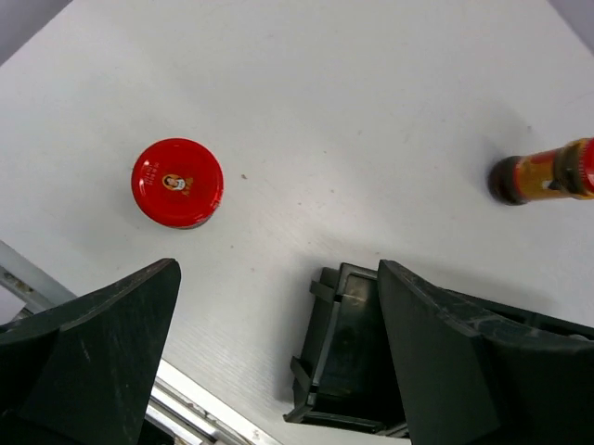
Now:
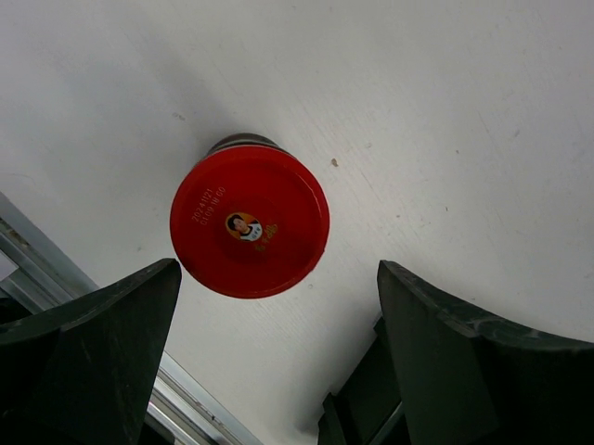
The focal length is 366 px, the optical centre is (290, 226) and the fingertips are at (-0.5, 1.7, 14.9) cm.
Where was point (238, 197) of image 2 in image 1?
[168, 166]
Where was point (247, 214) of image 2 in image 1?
[174, 174]
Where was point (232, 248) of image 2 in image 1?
[169, 196]
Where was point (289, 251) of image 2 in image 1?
[201, 193]
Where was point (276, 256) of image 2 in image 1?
[195, 197]
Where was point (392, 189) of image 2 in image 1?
[289, 186]
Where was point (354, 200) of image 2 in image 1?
[264, 199]
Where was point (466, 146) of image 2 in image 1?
[330, 148]
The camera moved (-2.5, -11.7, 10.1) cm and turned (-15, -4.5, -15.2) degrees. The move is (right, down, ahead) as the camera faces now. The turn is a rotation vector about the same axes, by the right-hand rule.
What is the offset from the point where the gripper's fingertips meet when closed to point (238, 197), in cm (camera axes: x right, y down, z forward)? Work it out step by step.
In image 1: (168, 166)
Lens distortion: small
Without the rotation = (168, 166) rotated by (15, 4.5, 15.2) degrees = (224, 35)
Shift in y = 35 - 197 = -162 px
Pixels from centre = 35 - 226 = -191 px
Depth = (focal length * move down - pixels from centre * move ahead) / shift = (366 * (-11.7) - (-191) * 10.1) / (-162) = (-4282.2 - (-1929.1)) / (-162) = -2353.1 / (-162) = 14.5 cm
Right of the camera = (x - centre x) * depth / focal length = (238 - 290) * 14.5 / 366 = -2.1 cm
Down from the camera = (y - centre y) * depth / focal length = (197 - 226) * 14.5 / 366 = -1.1 cm
Offset = (right, down, depth) - fingertips = (-2.1, -1.1, 14.5) - (-0.5, 1.7, 14.9) = (-1.6, -2.8, -0.4) cm
Would closing now pinch that exact spot? no
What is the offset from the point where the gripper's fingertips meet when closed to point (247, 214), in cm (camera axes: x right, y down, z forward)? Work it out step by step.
In image 1: (174, 174)
Lens distortion: small
Without the rotation = (174, 174) rotated by (15, 4.5, 15.2) degrees = (228, 46)
Shift in y = 46 - 214 = -168 px
Pixels from centre = 46 - 226 = -180 px
Depth = (focal length * move down - pixels from centre * move ahead) / shift = (366 * (-11.7) - (-180) * 10.1) / (-168) = (-4282.2 - (-1818)) / (-168) = -2464.2 / (-168) = 14.7 cm
Right of the camera = (x - centre x) * depth / focal length = (247 - 290) * 14.7 / 366 = -1.7 cm
Down from the camera = (y - centre y) * depth / focal length = (214 - 226) * 14.7 / 366 = -0.5 cm
Offset = (right, down, depth) - fingertips = (-1.7, -0.5, 14.7) - (-0.5, 1.7, 14.9) = (-1.2, -2.2, -0.2) cm
Would closing now pinch that exact spot? maybe
